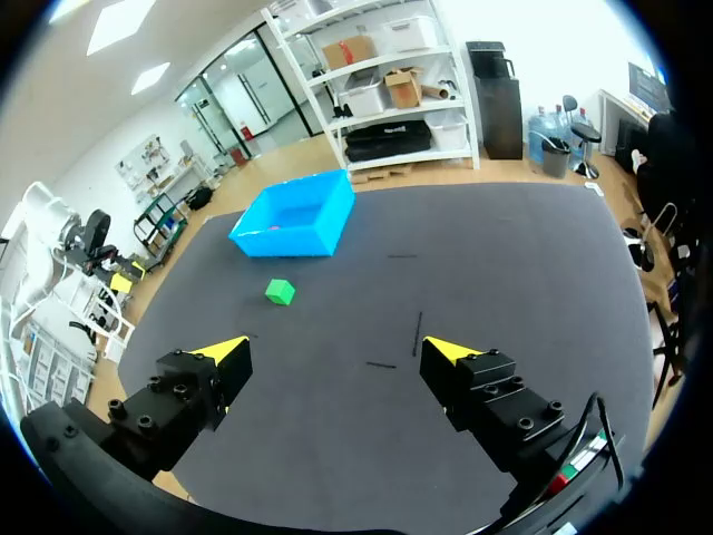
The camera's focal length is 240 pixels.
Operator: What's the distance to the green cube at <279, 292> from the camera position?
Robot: ~0.35 m
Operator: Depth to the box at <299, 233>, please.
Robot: ~0.37 m
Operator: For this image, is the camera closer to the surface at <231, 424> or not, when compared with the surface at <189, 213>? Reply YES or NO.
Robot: YES
